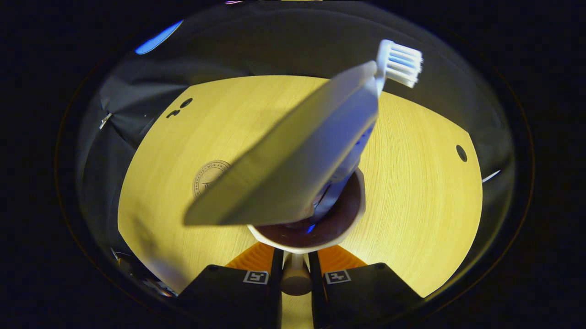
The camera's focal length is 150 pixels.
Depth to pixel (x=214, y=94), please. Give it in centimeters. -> 36.0 cm.
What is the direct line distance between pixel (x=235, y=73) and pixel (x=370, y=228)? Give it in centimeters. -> 57.6 cm.
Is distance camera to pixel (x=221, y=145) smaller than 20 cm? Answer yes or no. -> No.
